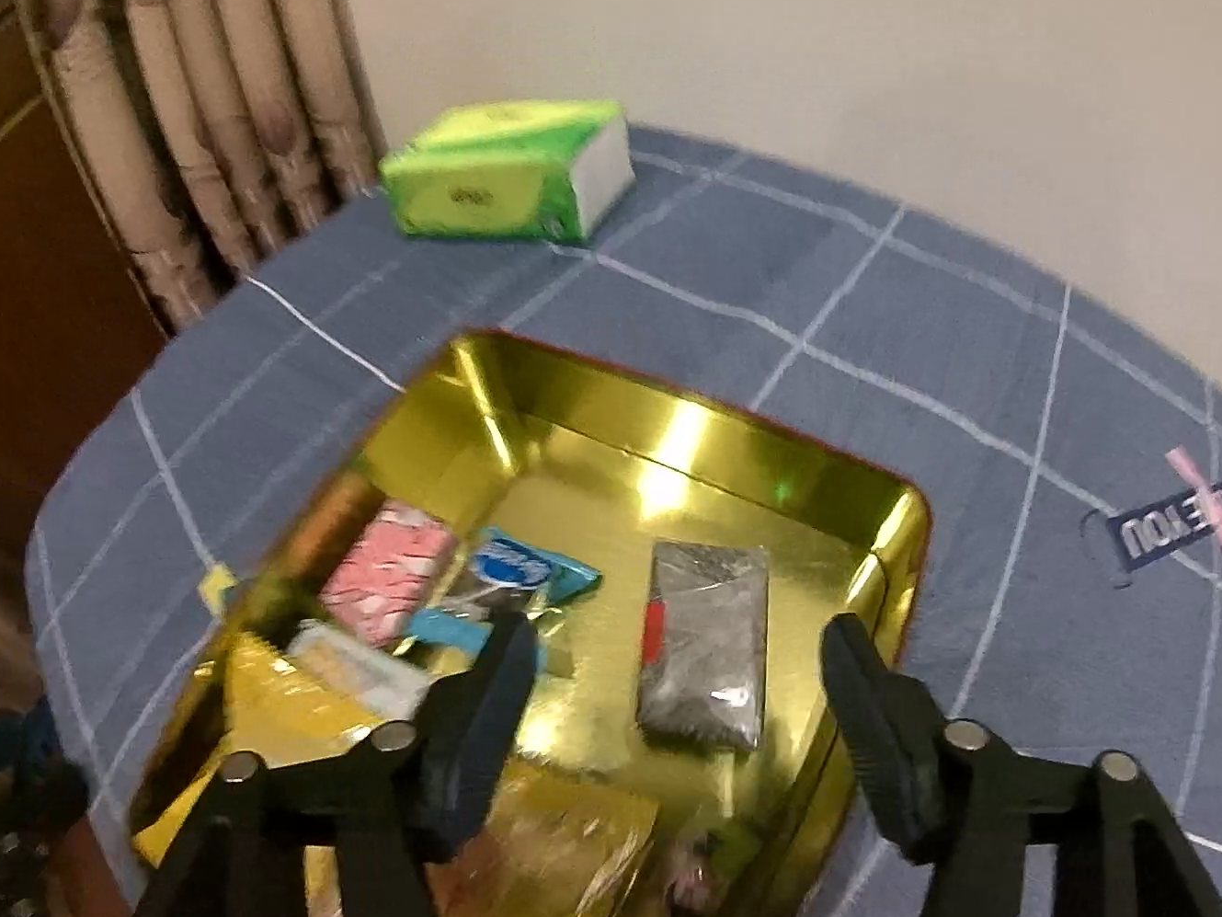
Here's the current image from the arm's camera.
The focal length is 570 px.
Q: Versus the grey packet seen at (x=705, y=643), is the pink packet seen at (x=388, y=569) further right or further left in the image?
A: left
Q: Can you confirm whether the grey packet seen at (x=705, y=643) is wider than 0.06m? (yes/no)
A: no
